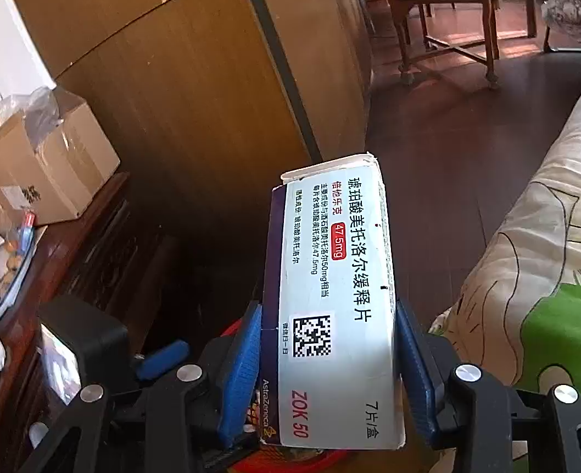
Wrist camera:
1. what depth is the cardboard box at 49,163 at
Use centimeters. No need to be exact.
Approximately 55cm
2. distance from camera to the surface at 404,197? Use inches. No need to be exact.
Approximately 37in
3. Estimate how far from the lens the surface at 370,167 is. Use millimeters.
Approximately 126mm
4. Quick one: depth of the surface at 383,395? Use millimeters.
Approximately 88mm
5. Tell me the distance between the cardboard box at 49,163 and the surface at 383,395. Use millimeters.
Approximately 719mm
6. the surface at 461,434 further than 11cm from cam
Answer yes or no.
No
